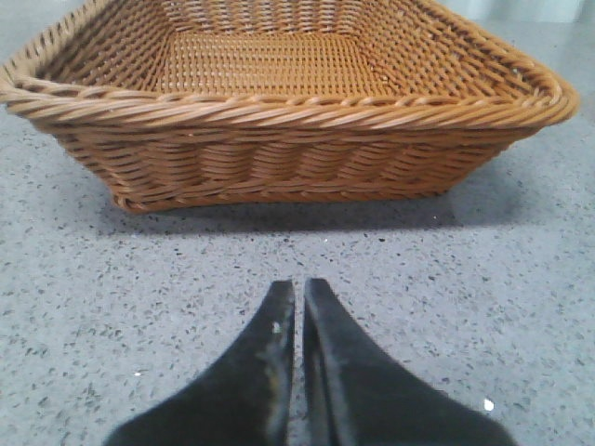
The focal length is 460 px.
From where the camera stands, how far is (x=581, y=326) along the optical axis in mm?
178

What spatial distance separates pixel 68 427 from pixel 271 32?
38.2 cm

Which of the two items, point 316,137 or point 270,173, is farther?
point 270,173

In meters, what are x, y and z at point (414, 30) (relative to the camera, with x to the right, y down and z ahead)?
(0.083, -0.125, 0.332)

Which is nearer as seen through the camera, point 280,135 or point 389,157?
point 280,135

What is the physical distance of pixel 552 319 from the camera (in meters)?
0.180

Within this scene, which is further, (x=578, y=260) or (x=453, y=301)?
(x=578, y=260)

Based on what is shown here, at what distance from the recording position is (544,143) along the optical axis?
0.307 m

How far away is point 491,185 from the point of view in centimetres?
25.8

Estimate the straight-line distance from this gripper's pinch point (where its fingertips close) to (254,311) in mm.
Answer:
59

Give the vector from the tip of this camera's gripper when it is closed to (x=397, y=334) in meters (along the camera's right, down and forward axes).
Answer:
(0.037, 0.015, 0.052)

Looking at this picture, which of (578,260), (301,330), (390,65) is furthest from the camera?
(390,65)

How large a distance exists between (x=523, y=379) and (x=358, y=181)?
0.102 meters

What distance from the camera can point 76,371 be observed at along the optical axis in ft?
0.487

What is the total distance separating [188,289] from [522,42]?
502 mm

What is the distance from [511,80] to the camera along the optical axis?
230 millimetres

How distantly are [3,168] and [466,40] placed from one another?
26.5 centimetres

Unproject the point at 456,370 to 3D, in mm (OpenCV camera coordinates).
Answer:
(54, 57, 158)

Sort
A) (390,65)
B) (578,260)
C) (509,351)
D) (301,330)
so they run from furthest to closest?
(390,65) > (578,260) > (509,351) > (301,330)

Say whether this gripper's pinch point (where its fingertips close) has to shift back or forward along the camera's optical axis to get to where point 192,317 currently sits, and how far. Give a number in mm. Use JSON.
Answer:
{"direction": "forward", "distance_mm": 52}

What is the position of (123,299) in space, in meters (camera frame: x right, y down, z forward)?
(-0.066, 0.036, 0.173)

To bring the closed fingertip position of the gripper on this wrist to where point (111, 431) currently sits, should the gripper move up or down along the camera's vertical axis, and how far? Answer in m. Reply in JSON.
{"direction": "down", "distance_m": 0.033}

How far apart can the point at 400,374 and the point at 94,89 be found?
0.143 meters

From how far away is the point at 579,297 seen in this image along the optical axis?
0.190 metres

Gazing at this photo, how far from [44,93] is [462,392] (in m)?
0.175

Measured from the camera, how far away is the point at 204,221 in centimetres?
21.4

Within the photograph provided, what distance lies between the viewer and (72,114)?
15.8cm
